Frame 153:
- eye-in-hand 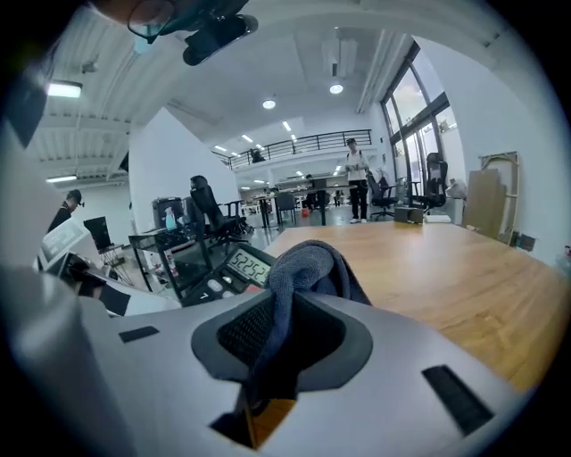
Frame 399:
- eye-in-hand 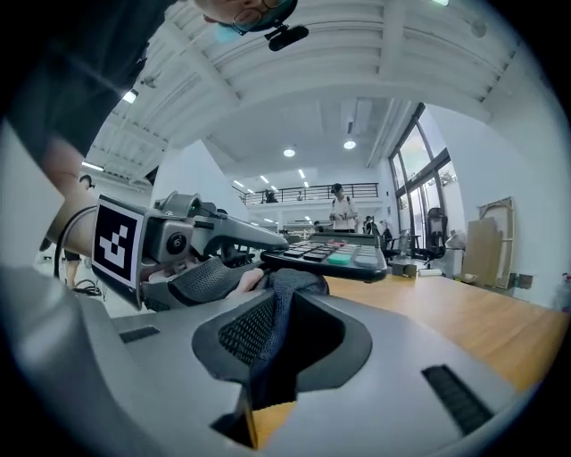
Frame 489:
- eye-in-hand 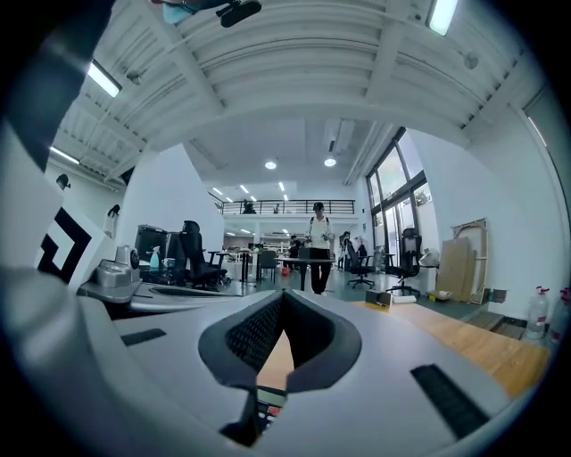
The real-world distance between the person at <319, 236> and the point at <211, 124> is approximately 2.3 metres.
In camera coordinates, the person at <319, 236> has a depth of 2.2 metres.
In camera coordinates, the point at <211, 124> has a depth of 1.4 metres.
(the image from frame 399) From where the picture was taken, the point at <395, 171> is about 4.6 metres away.
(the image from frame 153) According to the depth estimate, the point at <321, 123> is 5.4 metres from the camera.
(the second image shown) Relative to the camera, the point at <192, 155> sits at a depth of 2.6 metres.
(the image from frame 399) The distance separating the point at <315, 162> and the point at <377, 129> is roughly 3.2 metres.
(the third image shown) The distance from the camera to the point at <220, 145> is 5.0 metres.
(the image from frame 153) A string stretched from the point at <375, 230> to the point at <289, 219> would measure 3.4 metres.
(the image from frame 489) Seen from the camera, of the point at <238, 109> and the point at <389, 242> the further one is the point at <389, 242>.
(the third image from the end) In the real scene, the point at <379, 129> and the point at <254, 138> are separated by 5.7 metres, point to point.
